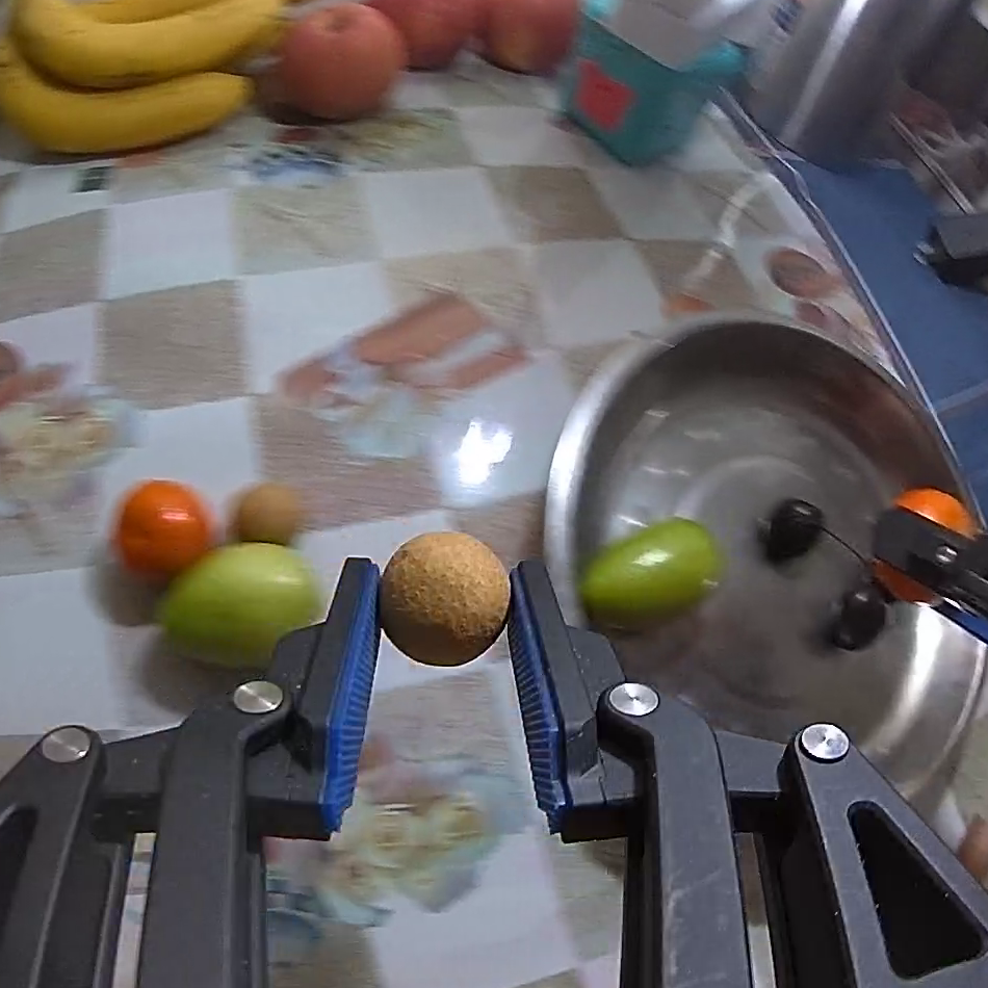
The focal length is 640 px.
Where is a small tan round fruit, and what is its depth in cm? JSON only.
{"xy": [445, 589], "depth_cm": 10.7}
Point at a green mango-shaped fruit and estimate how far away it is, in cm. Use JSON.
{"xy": [659, 570], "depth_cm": 20.5}
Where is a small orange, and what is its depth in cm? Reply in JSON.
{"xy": [162, 528], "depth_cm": 19.5}
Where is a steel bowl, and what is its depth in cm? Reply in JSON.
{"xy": [711, 420], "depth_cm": 27.5}
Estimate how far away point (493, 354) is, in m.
0.28
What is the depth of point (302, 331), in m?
0.27
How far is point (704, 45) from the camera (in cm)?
27.6
